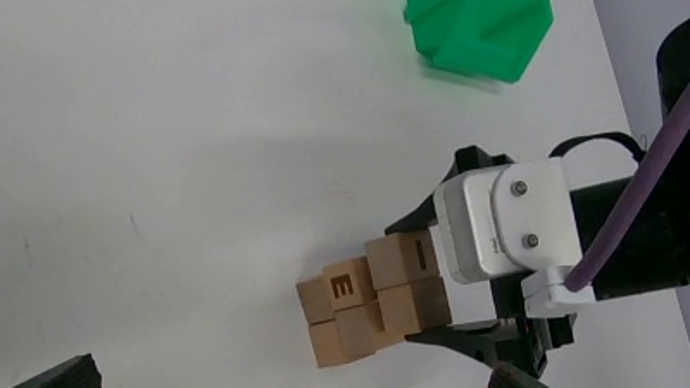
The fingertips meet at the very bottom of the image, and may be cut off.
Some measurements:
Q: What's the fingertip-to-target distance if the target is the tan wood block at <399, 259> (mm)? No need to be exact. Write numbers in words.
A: Two hundred fifty-six millimetres
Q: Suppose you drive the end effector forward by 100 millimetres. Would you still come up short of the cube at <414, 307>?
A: Yes
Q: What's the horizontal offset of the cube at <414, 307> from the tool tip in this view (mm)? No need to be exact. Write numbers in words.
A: Right sixty-two millimetres
